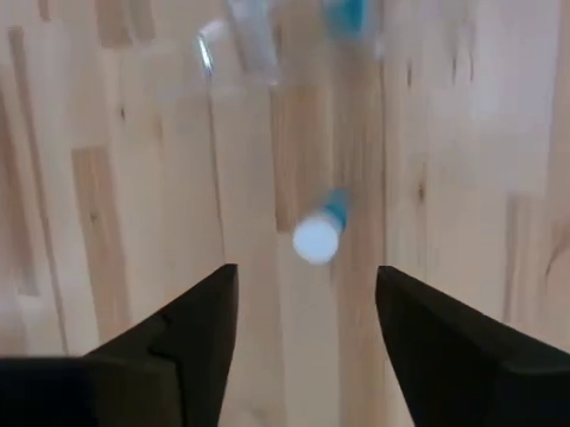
What is the distance between the camera and the cap seen at 317,239?
a) 190 mm b) 276 mm c) 131 mm d) 400 mm
a
What is the distance between the camera and the spot at 297,155?
a) 273 mm b) 175 mm
a
What is the distance between the camera and the spot at 257,51?
a) 265 mm b) 176 mm
a
What is the distance between the camera and the spot at 189,57?
a) 277 mm b) 181 mm
a
What is the distance between the camera and the spot at 419,381?
a) 117 mm b) 57 mm c) 82 mm
c
What is the distance between the camera and the spot at 393,173?
a) 260 mm b) 143 mm
a
Tell me the distance from the viewpoint to the spot at 284,285.
a) 626 mm b) 293 mm
b
